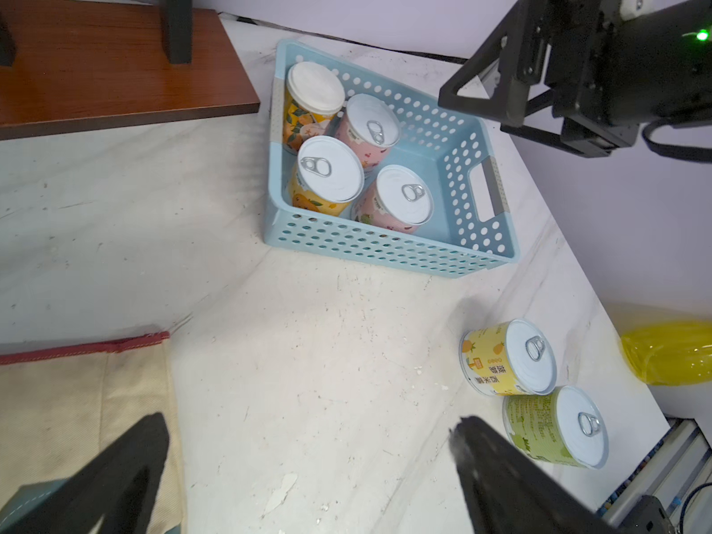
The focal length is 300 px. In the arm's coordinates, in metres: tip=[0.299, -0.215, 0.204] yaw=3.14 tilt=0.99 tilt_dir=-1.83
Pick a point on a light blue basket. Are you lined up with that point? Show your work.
Light blue basket: pixel (426, 251)
Going straight down, the gripper lands at: (235, 429)
Gap right in the image ≈ 0.177 m
Gap up in the image ≈ 0.159 m
Image right, in the arm's axes = (cos(yaw), sin(yaw)) = (cos(3.14), sin(3.14)) = (-1.000, 0.002)
Image up, in the arm's axes = (-sin(yaw), cos(yaw)) = (-0.002, -1.000)
Move = gap right * image right + gap up * image up = 0.177 * (-1.000, 0.002) + 0.159 * (-0.002, -1.000) = (-0.177, -0.159) m
New position = tip + move = (0.299, -0.215) + (-0.177, -0.159) = (0.122, -0.374) m
Distance to move = sqrt((-0.177)^2 + (-0.159)^2) = 0.238 m
Lined up (within 0.02 m)? 0.238 >= 0.02, so no
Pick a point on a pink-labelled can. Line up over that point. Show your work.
Pink-labelled can: pixel (394, 206)
Going straight down, the gripper lands at: (235, 429)
Gap right in the image ≈ 0.137 m
Gap up in the image ≈ 0.200 m
Image right, in the arm's axes = (cos(yaw), sin(yaw)) = (cos(3.14), sin(3.14)) = (-1.000, 0.002)
Image up, in the arm's axes = (-sin(yaw), cos(yaw)) = (-0.002, -1.000)
Move = gap right * image right + gap up * image up = 0.137 * (-1.000, 0.002) + 0.200 * (-0.002, -1.000) = (-0.137, -0.200) m
New position = tip + move = (0.299, -0.215) + (-0.137, -0.200) = (0.162, -0.415) m
Distance to move = sqrt((-0.137)^2 + (-0.200)^2) = 0.242 m
Lined up already (within 0.02 m)? 0.242 >= 0.02, so no
